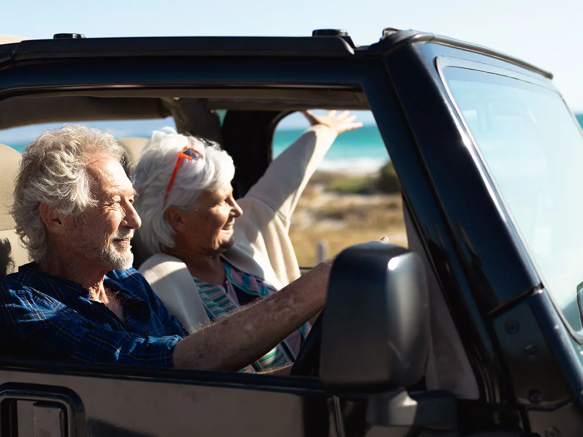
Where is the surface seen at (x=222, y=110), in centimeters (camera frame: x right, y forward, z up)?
(-31, 345, 49)

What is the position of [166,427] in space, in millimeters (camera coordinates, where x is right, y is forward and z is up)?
(-226, 1372, -377)

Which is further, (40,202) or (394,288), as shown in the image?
(40,202)

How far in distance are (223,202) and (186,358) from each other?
4.52ft

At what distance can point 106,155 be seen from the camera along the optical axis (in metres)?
2.11

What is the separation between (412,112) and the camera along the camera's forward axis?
1.29 m

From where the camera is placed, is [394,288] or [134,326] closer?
[394,288]

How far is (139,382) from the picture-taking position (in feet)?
4.60

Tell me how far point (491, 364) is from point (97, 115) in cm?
189

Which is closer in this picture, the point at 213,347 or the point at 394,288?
the point at 394,288

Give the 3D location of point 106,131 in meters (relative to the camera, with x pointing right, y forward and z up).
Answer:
(-0.56, 2.32, 0.26)

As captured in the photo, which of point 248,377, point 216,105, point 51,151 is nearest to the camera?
point 248,377

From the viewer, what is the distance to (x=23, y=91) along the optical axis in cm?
152

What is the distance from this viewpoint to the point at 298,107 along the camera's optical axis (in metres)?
3.33

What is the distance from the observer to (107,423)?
141 centimetres

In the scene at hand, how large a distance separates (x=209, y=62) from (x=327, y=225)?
3451 centimetres

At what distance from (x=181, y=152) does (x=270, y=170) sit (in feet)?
2.06

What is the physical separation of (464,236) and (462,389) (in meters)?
0.26

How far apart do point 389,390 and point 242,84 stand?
1.98ft

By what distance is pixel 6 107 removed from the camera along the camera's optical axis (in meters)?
2.45

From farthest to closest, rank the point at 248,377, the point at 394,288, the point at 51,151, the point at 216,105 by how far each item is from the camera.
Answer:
the point at 216,105 → the point at 51,151 → the point at 248,377 → the point at 394,288

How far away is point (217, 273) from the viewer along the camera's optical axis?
2996 mm

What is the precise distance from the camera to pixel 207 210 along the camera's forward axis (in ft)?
9.47
